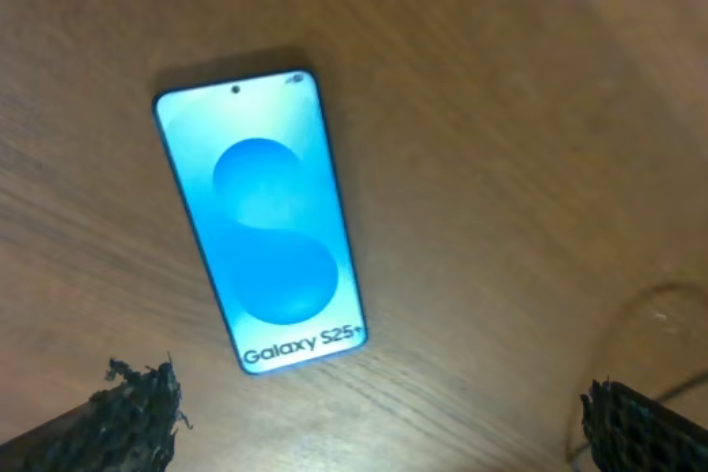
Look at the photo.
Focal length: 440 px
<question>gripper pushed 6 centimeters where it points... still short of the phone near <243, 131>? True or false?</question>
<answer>True</answer>
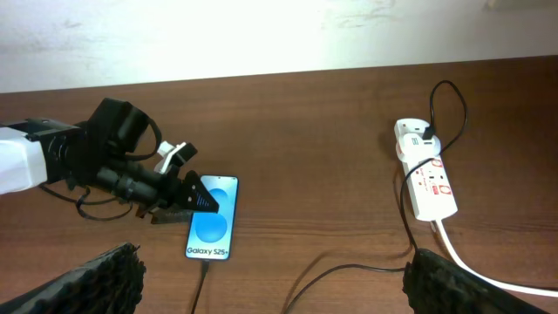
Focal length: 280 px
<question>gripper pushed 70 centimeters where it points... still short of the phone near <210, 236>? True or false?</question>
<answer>False</answer>
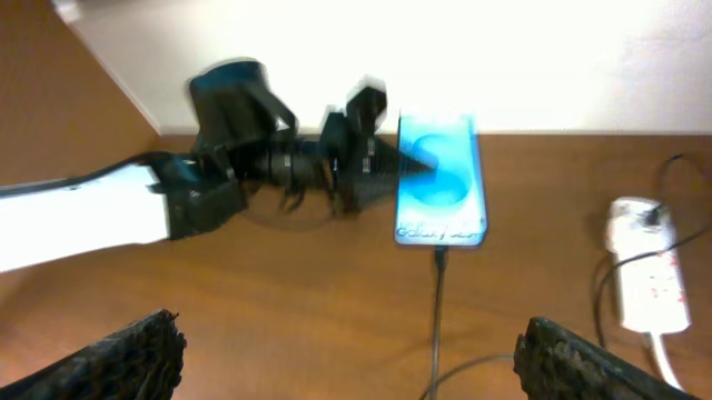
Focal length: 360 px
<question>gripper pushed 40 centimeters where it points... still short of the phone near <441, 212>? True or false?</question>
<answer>False</answer>
